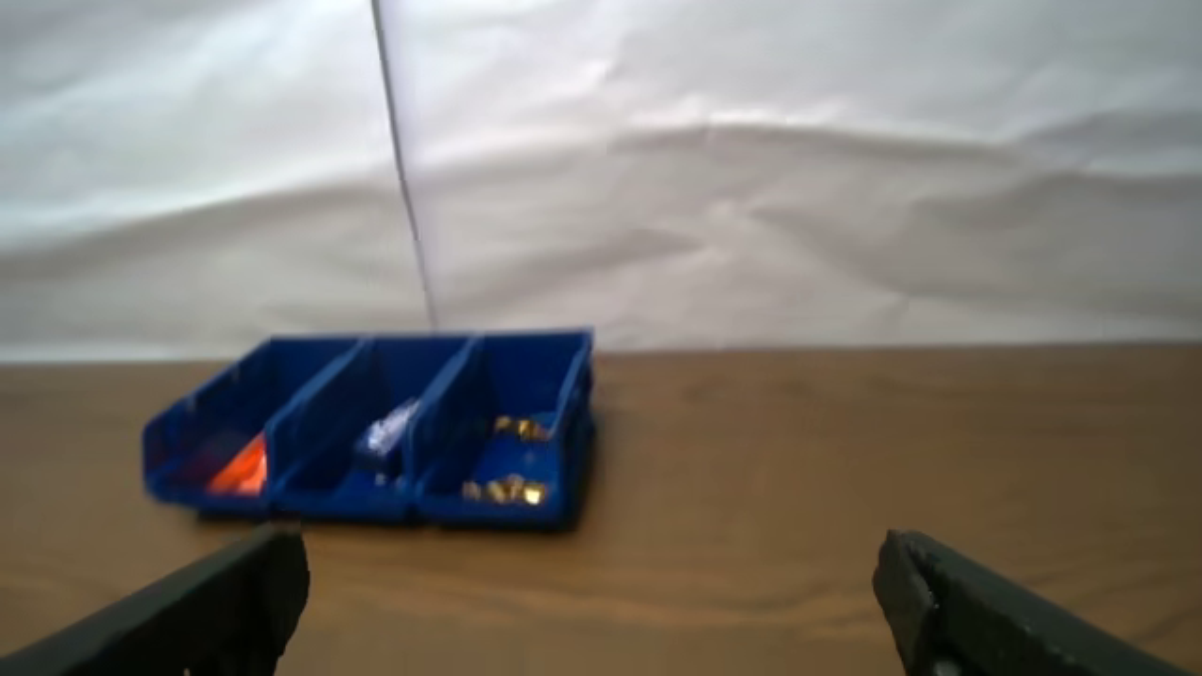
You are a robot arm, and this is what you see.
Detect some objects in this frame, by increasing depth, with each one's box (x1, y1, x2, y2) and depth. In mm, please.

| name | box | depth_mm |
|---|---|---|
| brass metal fitting | [520, 481, 547, 507] | 429 |
| blue plastic storage bin | [143, 338, 359, 516] | 442 |
| blue plastic storage bin | [272, 336, 470, 522] | 443 |
| orange plastic object | [208, 434, 267, 496] | 455 |
| blue plastic storage bin | [417, 332, 593, 528] | 514 |

